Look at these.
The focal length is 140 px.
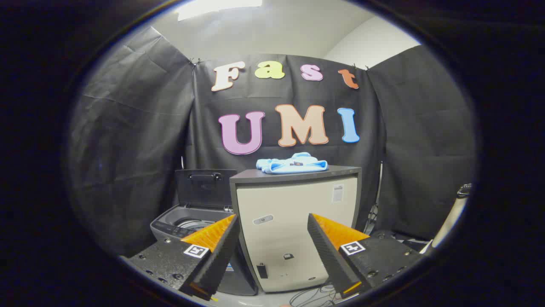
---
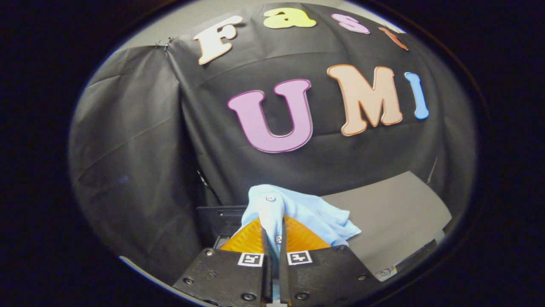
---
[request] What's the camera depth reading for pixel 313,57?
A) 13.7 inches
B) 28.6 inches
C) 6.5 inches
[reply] A
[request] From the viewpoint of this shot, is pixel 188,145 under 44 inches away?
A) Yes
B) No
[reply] A
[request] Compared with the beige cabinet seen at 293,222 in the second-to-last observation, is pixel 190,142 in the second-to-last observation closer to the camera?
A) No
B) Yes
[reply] A
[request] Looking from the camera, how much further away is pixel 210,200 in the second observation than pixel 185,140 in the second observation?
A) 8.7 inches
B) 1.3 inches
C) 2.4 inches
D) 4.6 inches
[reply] D
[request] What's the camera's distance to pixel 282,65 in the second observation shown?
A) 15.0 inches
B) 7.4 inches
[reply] A
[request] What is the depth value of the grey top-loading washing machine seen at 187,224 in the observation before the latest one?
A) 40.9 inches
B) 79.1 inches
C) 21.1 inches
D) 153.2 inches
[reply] C
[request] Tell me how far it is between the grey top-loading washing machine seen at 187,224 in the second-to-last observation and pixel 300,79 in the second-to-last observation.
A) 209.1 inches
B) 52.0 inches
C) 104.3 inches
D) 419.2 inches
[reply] B
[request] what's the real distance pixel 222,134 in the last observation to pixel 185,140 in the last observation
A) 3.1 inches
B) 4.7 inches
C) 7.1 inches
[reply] C
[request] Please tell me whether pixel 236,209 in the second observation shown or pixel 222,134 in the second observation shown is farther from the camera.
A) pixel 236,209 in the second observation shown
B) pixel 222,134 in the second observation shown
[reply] B
